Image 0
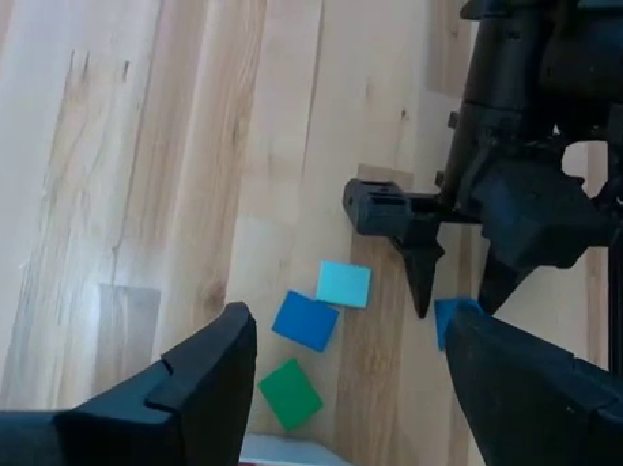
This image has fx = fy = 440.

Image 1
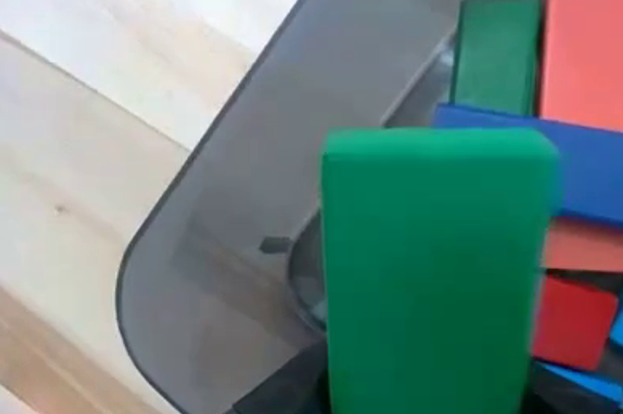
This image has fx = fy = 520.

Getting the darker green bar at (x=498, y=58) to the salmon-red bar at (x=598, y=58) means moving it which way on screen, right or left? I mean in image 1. right
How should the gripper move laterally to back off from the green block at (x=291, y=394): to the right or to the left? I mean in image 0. right
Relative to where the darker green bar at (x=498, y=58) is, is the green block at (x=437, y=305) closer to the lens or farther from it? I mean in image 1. closer
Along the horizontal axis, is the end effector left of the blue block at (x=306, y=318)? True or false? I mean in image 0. False.
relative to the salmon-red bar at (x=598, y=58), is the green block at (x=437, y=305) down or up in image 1 down
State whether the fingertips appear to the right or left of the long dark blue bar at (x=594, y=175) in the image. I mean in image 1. left
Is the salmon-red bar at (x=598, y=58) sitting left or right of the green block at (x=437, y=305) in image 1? right
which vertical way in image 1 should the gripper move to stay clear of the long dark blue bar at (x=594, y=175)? down
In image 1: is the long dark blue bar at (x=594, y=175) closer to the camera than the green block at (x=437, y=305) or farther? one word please farther
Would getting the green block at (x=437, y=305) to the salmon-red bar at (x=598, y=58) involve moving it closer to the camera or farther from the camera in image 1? farther
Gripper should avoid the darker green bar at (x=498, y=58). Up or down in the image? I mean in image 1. down
